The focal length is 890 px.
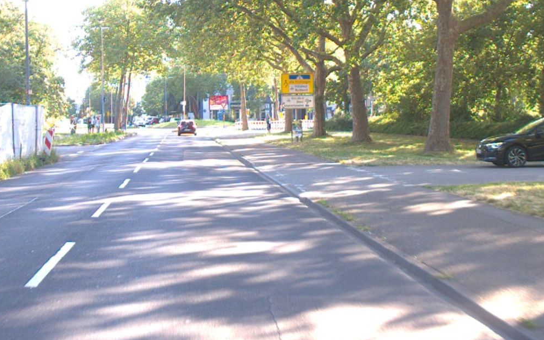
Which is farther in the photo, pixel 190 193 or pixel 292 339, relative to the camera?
pixel 190 193

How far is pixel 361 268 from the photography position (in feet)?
33.7

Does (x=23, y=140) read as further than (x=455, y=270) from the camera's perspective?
Yes

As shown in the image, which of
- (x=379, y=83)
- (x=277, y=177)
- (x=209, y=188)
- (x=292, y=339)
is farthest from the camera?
(x=379, y=83)

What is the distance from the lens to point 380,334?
7156 millimetres

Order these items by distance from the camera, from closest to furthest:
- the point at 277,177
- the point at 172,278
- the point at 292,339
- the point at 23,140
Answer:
the point at 292,339 → the point at 172,278 → the point at 277,177 → the point at 23,140

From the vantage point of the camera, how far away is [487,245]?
11659 millimetres

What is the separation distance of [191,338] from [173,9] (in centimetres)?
4182

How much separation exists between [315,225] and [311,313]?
6528 millimetres

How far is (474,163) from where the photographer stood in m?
29.5

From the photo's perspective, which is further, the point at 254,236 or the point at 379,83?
the point at 379,83

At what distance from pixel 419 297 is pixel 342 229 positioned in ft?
18.4

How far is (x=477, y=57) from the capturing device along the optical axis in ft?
172

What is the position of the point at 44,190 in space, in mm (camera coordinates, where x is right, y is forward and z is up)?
(-5840, 22510, -491)

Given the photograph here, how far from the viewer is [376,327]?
7.36 metres

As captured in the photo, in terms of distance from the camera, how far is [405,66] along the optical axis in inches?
2714

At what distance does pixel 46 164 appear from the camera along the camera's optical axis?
31943mm

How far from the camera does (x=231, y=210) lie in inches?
666

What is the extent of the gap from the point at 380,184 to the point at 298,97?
29.4 m

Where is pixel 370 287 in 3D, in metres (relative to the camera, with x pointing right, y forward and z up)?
(0.99, 9.10, -1.13)

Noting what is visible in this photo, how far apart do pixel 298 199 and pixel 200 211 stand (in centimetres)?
352

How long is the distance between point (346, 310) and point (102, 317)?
2158mm

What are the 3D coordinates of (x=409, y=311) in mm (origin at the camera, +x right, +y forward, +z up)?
(1201, 7961, -1178)
